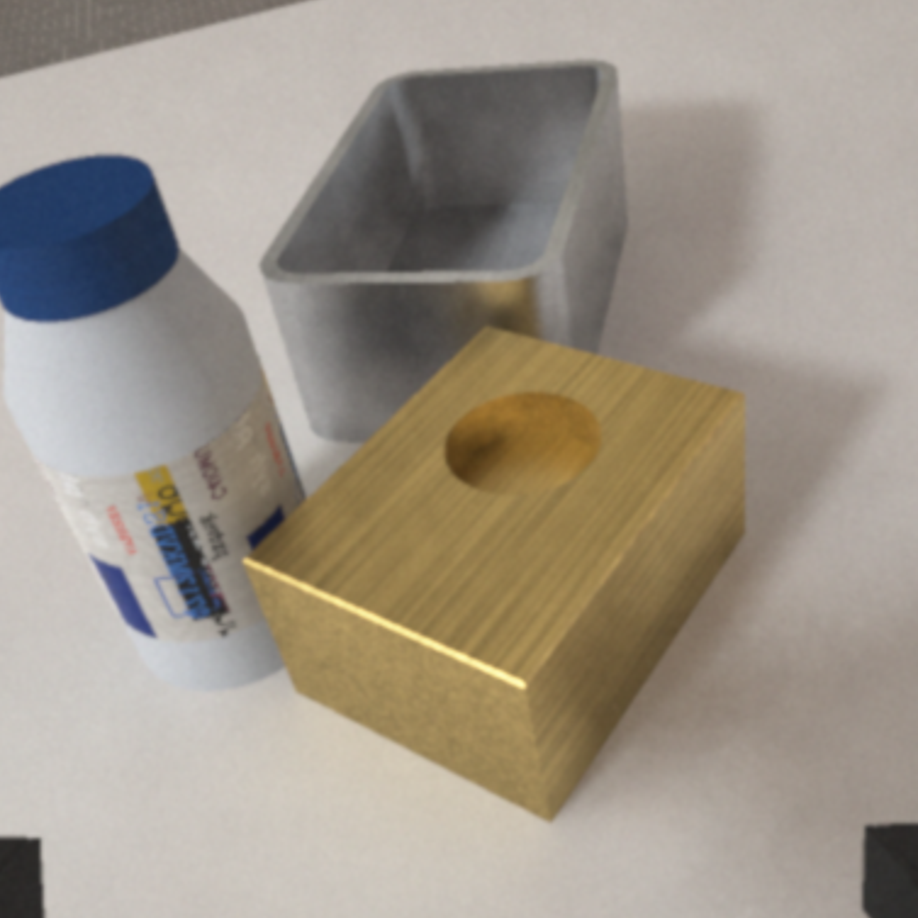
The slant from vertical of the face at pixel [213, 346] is 24 deg.
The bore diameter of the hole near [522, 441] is 29 mm.
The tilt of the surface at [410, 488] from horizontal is 0 deg.
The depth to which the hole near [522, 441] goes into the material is 10 mm.
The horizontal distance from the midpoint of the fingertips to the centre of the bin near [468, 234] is 197 mm.
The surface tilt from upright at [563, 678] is 0 deg.
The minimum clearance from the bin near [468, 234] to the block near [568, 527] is 3 mm.
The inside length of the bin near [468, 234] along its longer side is 105 mm.
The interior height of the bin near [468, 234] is 42 mm.
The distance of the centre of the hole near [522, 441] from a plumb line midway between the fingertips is 94 mm.
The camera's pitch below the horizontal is 40 deg.
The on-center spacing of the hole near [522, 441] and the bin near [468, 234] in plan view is 104 mm.
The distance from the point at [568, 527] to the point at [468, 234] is 168 mm.
